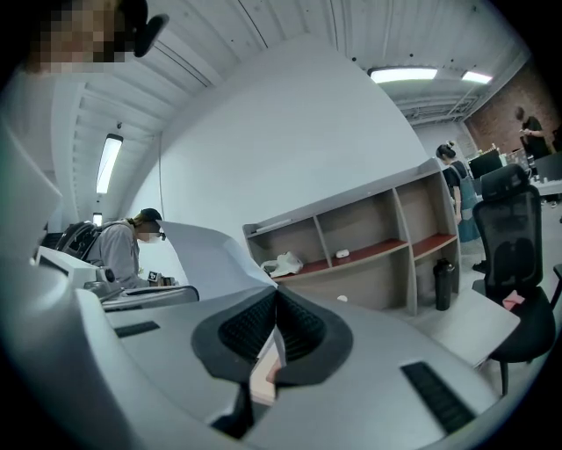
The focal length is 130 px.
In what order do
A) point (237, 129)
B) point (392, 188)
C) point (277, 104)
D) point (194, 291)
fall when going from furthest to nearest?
point (237, 129) > point (277, 104) > point (392, 188) > point (194, 291)

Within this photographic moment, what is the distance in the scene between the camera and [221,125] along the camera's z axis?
0.780 m

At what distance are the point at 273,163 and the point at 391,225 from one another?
2.035 feet

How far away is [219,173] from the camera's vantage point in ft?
2.539

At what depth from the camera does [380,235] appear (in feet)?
1.634

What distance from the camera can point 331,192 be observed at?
56.5 centimetres

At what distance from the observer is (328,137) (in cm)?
55.7

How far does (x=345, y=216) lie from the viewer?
54.9cm

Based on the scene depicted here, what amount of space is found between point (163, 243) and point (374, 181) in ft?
5.693

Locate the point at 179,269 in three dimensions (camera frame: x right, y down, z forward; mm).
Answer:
(-905, 414, 989)

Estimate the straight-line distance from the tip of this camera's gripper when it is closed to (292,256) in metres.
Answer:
0.455

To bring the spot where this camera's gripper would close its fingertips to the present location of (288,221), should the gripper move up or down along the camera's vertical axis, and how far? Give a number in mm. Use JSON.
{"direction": "up", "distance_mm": 58}

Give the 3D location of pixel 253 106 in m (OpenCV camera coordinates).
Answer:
(-0.177, -0.759, 0.693)

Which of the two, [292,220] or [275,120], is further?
[275,120]

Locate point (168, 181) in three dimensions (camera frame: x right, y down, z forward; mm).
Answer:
(-1069, -399, 1012)

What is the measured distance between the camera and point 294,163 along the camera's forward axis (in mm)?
616

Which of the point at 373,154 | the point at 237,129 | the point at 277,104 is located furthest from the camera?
the point at 237,129

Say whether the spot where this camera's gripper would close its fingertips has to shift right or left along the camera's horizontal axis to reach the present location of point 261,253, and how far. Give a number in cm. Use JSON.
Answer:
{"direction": "left", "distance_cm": 8.8}

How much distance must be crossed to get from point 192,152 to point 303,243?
1085 millimetres

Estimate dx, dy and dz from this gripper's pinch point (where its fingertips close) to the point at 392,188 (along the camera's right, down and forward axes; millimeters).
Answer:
(397, -175, 270)

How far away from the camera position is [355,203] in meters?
0.532

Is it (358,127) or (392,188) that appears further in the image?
(358,127)

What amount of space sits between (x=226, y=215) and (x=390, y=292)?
96.4cm

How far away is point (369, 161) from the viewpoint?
502 mm

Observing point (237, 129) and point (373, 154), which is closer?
point (373, 154)

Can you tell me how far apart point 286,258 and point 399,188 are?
57.1 cm

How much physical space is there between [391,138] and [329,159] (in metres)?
0.333
